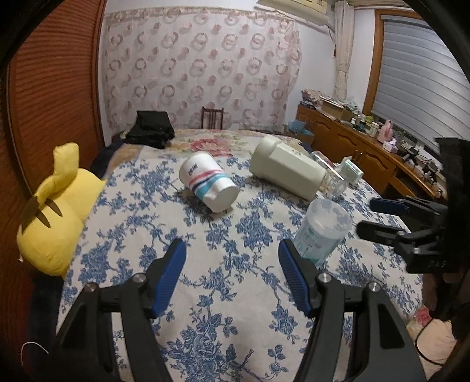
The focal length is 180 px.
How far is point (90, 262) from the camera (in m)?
0.17
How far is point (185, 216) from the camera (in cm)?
26.8
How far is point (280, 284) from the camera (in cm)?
19.6
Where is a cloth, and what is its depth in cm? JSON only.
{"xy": [206, 323], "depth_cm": 15.0}
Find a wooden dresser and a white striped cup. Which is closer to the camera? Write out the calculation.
Wooden dresser: pixel (367, 156), depth: about 117.7 cm
White striped cup: pixel (210, 185), depth: about 26.1 cm
Compare the depths: 26.1 < 117.7
Answer: white striped cup
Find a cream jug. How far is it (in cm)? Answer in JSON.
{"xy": [286, 172], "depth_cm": 31.5}
